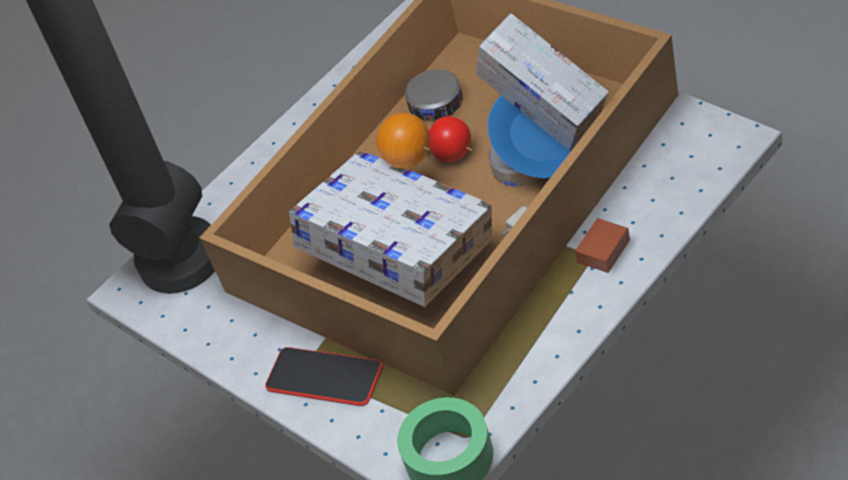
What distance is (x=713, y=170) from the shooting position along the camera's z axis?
7.303 feet

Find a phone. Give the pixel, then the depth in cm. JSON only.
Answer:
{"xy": [324, 376], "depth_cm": 211.5}

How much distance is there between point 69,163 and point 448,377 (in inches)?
67.02

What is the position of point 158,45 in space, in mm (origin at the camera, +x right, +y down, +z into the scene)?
(-617, -452, 3695)

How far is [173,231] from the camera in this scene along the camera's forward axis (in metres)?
2.192

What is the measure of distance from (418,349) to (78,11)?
593 millimetres

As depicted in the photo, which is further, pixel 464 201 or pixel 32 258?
pixel 32 258

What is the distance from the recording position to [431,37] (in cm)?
246.0

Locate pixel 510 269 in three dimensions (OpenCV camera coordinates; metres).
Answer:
(0.113, 0.039, 2.075)

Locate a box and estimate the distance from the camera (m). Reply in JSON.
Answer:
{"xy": [540, 81], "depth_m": 2.172}

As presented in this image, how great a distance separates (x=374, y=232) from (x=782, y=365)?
38.50 inches

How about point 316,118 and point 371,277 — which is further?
point 316,118

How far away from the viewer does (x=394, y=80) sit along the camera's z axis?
7.923 ft

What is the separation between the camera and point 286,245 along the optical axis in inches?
90.26

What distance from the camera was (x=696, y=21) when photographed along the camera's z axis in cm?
338.1

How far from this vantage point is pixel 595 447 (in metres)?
2.735

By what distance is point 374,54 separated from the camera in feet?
7.706

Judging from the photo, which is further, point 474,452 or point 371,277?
point 371,277

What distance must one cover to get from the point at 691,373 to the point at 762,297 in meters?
0.207
